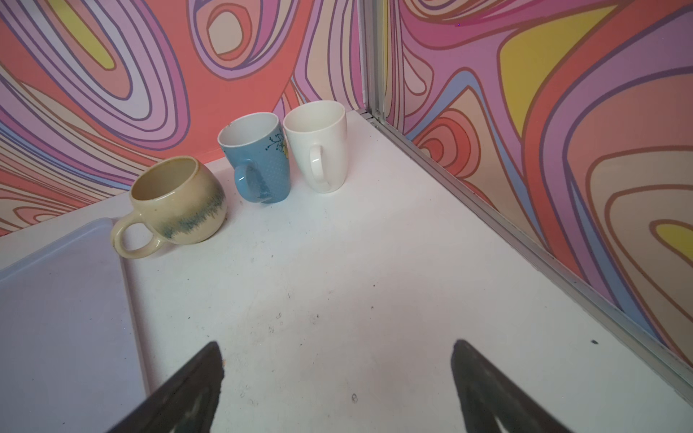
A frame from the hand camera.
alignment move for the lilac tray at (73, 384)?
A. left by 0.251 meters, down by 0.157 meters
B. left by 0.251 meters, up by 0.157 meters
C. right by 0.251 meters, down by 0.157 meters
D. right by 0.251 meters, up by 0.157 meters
A. left by 0.251 meters, down by 0.157 meters
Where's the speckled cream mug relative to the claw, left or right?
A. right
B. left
B. left
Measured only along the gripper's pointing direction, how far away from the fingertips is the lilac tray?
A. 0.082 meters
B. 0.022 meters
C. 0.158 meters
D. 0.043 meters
A. 0.082 meters
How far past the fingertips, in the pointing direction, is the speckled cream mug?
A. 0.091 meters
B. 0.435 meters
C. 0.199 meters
C. 0.199 meters
